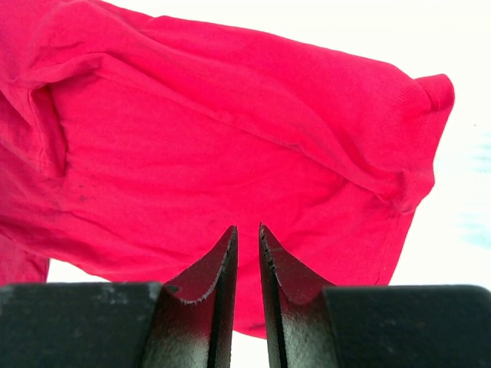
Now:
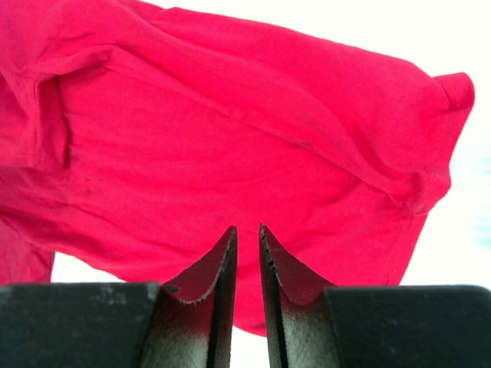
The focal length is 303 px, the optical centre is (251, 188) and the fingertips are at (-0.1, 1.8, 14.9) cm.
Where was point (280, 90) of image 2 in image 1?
[267, 95]
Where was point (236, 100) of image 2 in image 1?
[225, 104]
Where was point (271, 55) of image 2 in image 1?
[257, 60]
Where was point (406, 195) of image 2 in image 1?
[392, 194]
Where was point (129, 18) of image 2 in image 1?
[119, 27]
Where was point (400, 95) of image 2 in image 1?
[383, 97]
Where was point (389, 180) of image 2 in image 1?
[375, 180]
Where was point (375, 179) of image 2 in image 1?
[362, 179]
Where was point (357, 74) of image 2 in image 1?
[341, 78]
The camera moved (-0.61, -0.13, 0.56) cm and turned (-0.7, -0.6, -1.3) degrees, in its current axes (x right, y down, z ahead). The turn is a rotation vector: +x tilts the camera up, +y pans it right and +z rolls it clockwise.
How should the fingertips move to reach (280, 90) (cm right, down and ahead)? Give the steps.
Same point in image 1: (267, 95)
Lens distortion: small
Without the rotation = (267, 95) rotated by (0.7, 0.6, 1.3) degrees = (272, 91)
Shift in x = 272 - 280 = -8 px, too small to triangulate
Estimated depth ~ 26.3 cm
Right of the camera = (x - centre x) * depth / focal length = (280 - 251) * 26.3 / 303 = 2.5 cm
Down from the camera = (y - centre y) * depth / focal length = (90 - 188) * 26.3 / 303 = -8.5 cm
Offset = (right, down, depth) - fingertips = (2.5, -8.5, 26.3) - (-0.1, 1.8, 14.9) = (2.6, -10.3, 11.4) cm
Between the fingers? no
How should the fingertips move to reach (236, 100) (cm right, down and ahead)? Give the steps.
Same point in image 1: (225, 104)
Lens distortion: small
Without the rotation = (225, 104) rotated by (0.7, 0.6, 1.3) degrees = (230, 100)
Shift in x = 230 - 236 = -6 px, too small to triangulate
Estimated depth ~ 29.0 cm
Right of the camera = (x - centre x) * depth / focal length = (236 - 251) * 29.0 / 303 = -1.4 cm
Down from the camera = (y - centre y) * depth / focal length = (100 - 188) * 29.0 / 303 = -8.4 cm
Offset = (right, down, depth) - fingertips = (-1.4, -8.4, 29.0) - (-0.1, 1.8, 14.9) = (-1.3, -10.2, 14.1) cm
Between the fingers? no
